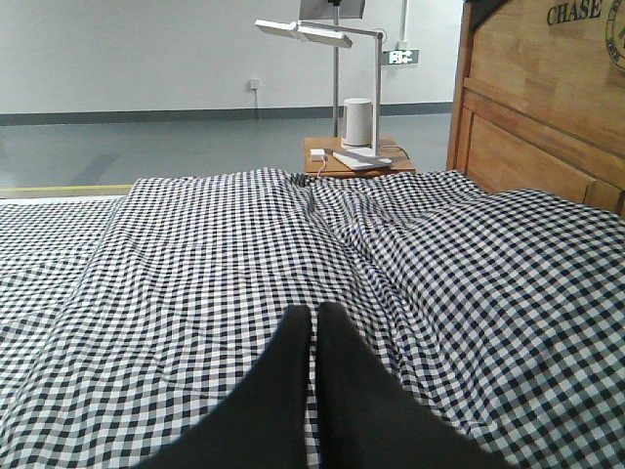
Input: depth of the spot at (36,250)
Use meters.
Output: 1.192 m
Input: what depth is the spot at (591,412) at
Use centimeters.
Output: 55.7 cm
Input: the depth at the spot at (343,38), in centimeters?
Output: 141.4 cm
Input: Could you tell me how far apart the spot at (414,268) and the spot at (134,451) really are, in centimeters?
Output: 53.2 cm
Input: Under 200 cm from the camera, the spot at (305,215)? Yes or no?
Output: yes
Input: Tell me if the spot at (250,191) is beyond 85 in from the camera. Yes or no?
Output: no
